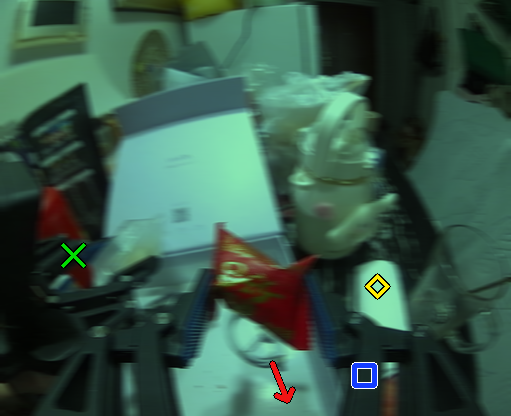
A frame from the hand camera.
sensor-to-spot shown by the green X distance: 0.148 m
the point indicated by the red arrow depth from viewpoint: 0.149 m
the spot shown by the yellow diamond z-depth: 0.206 m
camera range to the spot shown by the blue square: 0.045 m
